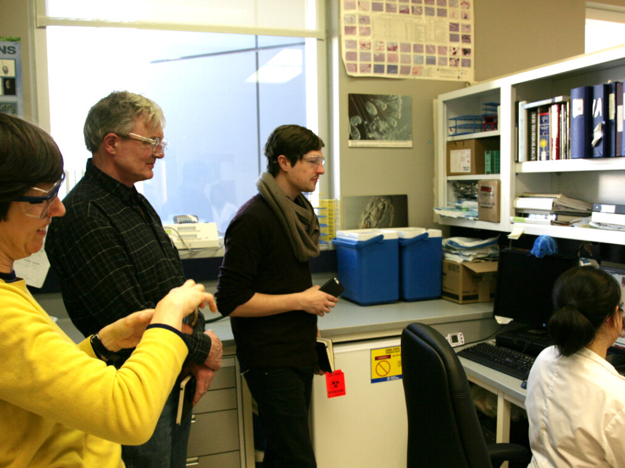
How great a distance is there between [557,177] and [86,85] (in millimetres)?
2353

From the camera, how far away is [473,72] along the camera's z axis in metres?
3.28

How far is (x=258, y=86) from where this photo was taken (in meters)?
3.14

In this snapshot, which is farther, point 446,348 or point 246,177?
point 246,177

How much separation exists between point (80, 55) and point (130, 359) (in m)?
2.41

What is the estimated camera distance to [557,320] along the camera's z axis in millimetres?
1331

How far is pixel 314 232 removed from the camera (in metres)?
2.07

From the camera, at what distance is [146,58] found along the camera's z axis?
2.96 metres

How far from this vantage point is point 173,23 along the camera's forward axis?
9.59 ft

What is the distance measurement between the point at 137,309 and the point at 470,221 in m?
1.94

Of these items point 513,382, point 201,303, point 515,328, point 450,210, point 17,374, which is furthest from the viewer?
point 450,210

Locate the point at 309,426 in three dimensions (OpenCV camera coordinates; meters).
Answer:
(-0.01, 0.84, 2.39)

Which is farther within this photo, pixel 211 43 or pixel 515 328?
pixel 211 43

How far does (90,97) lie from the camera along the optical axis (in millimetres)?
2858

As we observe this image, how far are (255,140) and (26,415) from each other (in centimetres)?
240

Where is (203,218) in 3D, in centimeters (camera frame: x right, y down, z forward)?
(-58, -8, 304)

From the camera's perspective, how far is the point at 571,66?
7.30 ft

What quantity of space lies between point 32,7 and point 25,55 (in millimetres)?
256

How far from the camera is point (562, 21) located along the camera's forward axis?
3.47 metres

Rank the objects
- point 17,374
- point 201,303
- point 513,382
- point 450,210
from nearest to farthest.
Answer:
1. point 17,374
2. point 201,303
3. point 513,382
4. point 450,210

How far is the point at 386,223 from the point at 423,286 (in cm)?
51

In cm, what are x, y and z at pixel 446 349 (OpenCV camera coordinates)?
(29, 25, 117)

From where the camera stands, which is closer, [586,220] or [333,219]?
[586,220]
